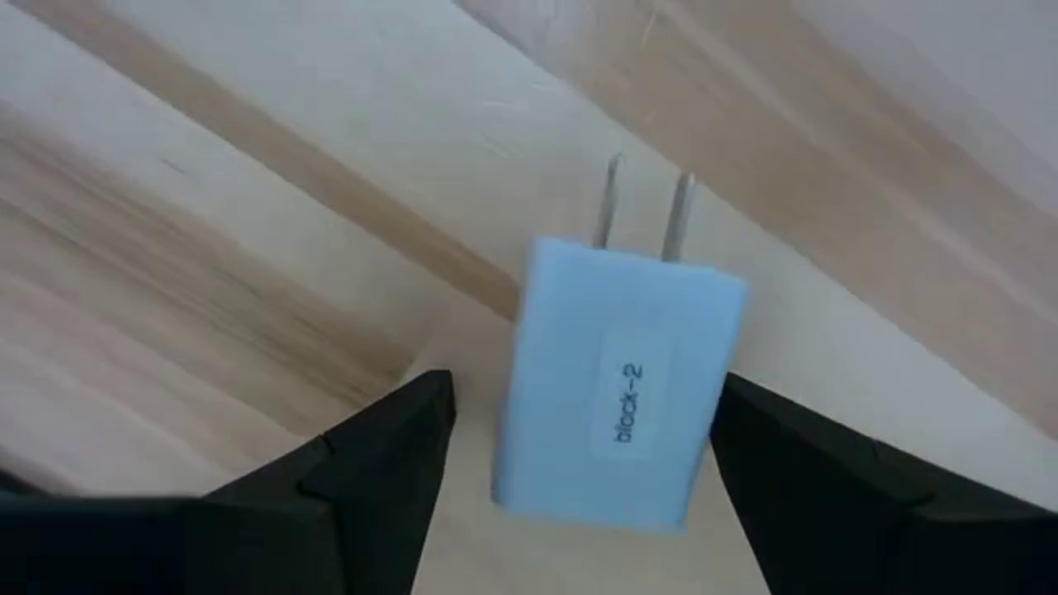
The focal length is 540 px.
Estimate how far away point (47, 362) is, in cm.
10.1
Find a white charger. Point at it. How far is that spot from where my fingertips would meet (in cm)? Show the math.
Where the fingertips would meet: pixel (583, 393), depth ~ 10.9 cm
White charger: pixel (630, 316), depth ~ 8.3 cm
Forward = object depth - fingertip depth = 8.3 - 10.9 = -2.6 cm
Right of the fingertips ~ 0.5 cm
Down from the fingertips ~ -1.6 cm
Total distance = sqrt(forward**2 + right**2 + down**2) = sqrt((-2.6)**2 + 0.5**2 + (-1.6)**2) = 3.1 cm
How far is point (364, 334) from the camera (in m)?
0.104
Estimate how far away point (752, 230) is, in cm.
10.5
